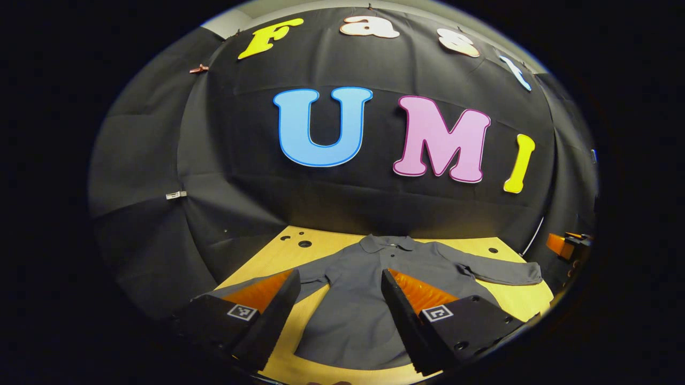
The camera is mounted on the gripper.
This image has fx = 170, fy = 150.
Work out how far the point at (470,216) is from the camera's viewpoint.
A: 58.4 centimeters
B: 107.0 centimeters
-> A
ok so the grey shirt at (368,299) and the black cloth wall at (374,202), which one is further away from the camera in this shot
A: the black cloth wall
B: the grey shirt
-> A
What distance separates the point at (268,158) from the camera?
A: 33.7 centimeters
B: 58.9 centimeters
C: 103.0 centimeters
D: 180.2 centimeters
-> B
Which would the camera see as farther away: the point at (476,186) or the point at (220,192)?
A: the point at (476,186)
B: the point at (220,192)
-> B
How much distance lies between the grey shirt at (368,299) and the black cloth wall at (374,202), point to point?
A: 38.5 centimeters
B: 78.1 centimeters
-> A
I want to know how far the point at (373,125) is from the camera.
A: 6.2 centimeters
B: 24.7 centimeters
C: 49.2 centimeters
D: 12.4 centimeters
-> C
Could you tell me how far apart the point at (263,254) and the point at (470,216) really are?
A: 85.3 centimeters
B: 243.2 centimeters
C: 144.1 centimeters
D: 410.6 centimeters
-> A
